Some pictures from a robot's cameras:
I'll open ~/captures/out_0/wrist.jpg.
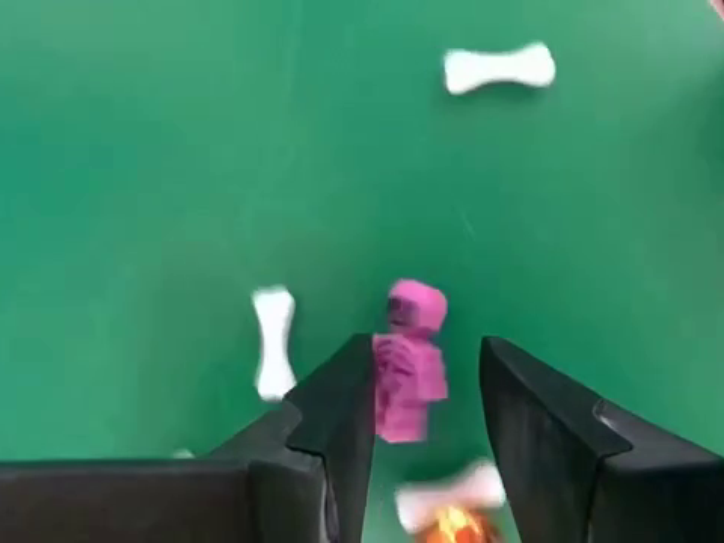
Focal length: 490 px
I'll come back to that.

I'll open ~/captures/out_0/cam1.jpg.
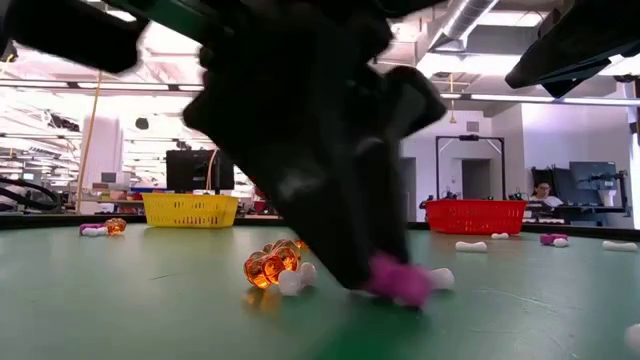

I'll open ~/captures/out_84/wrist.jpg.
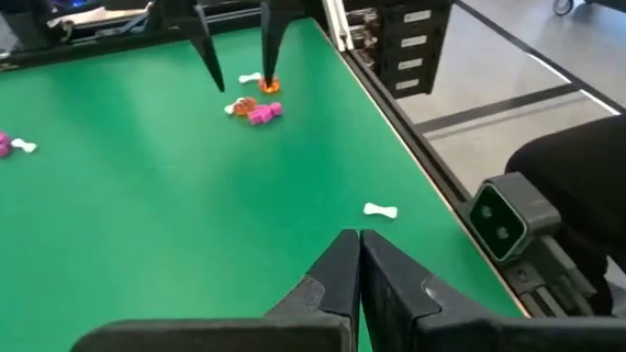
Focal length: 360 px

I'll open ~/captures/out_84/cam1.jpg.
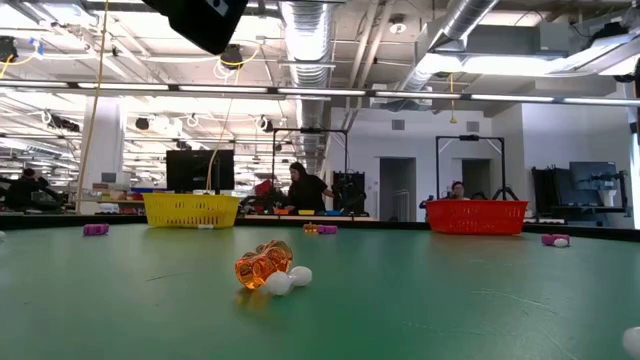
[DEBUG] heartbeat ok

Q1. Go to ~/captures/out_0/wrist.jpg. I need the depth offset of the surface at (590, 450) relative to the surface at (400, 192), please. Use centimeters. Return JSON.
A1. {"estimate_cm": -5.8}

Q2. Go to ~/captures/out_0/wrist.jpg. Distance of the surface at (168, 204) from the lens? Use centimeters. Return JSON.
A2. {"estimate_cm": 12.0}

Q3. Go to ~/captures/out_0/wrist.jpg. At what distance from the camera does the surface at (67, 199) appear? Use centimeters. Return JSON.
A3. {"estimate_cm": 12.2}

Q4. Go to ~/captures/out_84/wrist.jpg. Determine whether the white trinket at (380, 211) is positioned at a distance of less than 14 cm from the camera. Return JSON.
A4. {"estimate": false}

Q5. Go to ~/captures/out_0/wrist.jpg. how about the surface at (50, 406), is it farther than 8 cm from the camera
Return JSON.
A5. {"estimate": true}

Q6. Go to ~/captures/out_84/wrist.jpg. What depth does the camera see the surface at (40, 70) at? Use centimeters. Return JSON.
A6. {"estimate_cm": 45.8}

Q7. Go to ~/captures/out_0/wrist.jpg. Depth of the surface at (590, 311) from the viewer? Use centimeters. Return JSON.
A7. {"estimate_cm": 11.4}

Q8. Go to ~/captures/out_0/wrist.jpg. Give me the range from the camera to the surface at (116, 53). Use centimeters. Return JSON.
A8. {"estimate_cm": 12.2}

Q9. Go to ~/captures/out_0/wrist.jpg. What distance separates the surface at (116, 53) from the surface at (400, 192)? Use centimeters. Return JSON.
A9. {"estimate_cm": 7.8}

